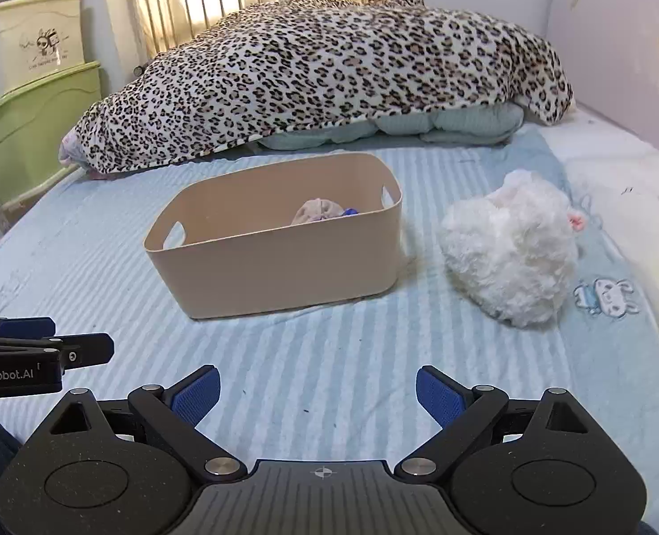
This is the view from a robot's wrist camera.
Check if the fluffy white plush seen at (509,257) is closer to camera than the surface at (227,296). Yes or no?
yes
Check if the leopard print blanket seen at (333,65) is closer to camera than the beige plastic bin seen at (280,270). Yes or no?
no
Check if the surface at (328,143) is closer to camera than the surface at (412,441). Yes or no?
no
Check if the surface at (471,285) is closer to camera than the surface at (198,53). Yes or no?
yes
